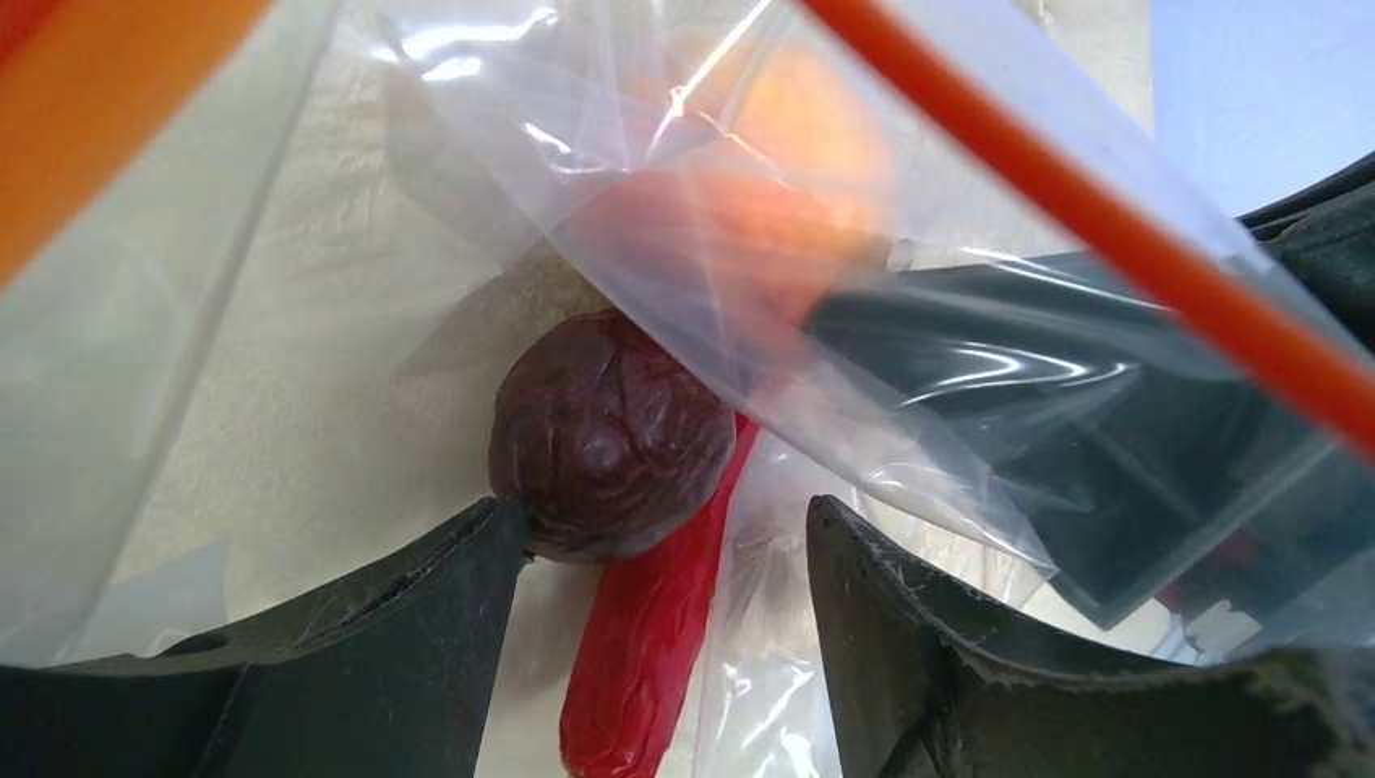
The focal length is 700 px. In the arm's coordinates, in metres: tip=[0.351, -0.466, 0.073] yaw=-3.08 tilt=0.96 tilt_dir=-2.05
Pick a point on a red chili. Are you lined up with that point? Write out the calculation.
Red chili: at (651, 607)
Going straight down, the gripper lands at: (654, 506)
Offset right in the picture ≈ 0.013 m
Offset up in the picture ≈ -0.031 m
Picture right, in the arm's axes = (cos(yaw), sin(yaw)) = (cos(-3.08), sin(-3.08)) = (-0.998, -0.062)
Picture up, in the arm's axes = (-sin(yaw), cos(yaw)) = (0.062, -0.998)
Move = offset right × picture right + offset up × picture up = 0.013 × (-0.998, -0.062) + (-0.031) × (0.062, -0.998) = (-0.015, 0.030) m
New position = tip + move = (0.351, -0.466) + (-0.015, 0.030) = (0.336, -0.436) m
Distance to move = √((-0.015)² + 0.030²) = 0.034 m
Lined up (within 0.02 m)? 0.034 ≥ 0.02, so no
